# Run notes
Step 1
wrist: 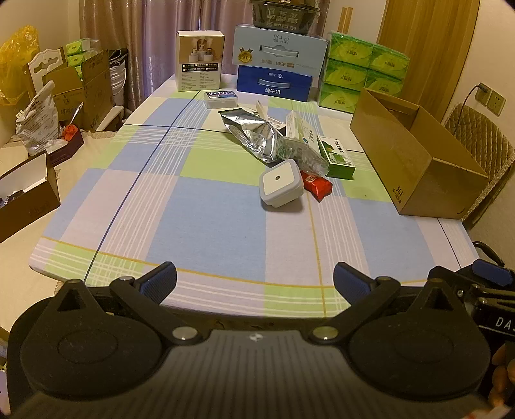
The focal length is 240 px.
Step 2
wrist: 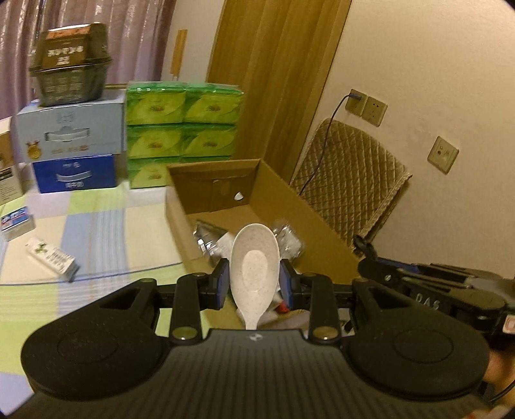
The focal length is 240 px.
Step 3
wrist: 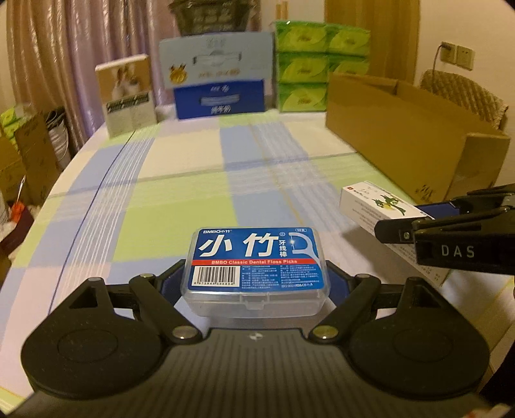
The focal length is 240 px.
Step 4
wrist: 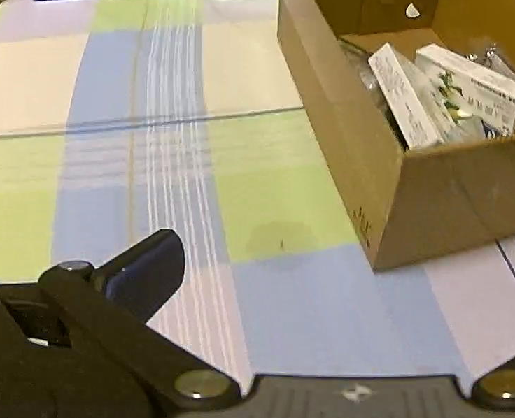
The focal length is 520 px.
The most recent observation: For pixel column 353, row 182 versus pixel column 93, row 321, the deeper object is pixel column 353, row 182.
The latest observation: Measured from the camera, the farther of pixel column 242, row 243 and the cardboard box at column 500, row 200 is pixel column 242, row 243.
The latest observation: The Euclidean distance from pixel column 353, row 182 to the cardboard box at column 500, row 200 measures 11.8 cm.
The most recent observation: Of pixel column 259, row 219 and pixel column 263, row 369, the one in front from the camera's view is pixel column 263, row 369.
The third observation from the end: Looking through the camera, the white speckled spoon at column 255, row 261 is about 15.9 cm away.
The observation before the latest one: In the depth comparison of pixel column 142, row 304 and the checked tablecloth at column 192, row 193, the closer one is pixel column 142, row 304.
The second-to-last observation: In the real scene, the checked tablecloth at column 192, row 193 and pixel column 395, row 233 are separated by 26.1 cm, point to point.
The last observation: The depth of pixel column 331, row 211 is 44.8 cm.
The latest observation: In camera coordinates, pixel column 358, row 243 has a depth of 42.6 cm.
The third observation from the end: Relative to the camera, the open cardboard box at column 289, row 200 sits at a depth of 46.9 cm.
